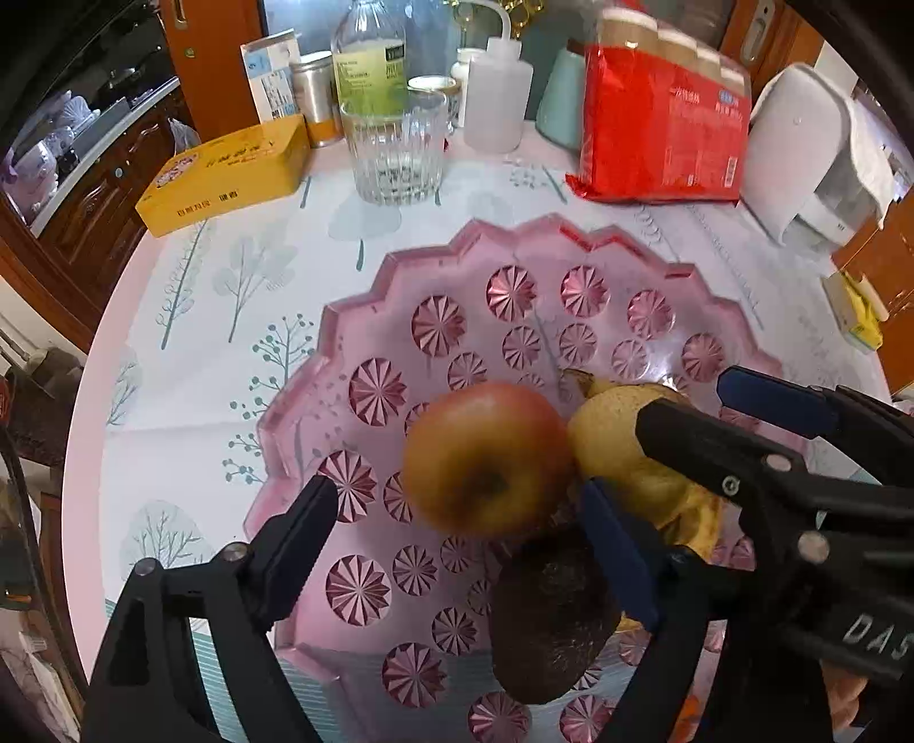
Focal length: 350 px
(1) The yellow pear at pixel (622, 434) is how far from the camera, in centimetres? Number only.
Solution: 12.2
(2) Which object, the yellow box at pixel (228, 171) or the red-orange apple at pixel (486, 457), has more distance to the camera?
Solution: yellow box
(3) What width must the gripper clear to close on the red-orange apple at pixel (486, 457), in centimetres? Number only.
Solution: 6.7
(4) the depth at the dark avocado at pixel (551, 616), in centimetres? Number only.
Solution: 10.4
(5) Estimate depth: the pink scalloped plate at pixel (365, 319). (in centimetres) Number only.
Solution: 14.5
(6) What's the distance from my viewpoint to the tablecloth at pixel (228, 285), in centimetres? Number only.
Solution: 22.4
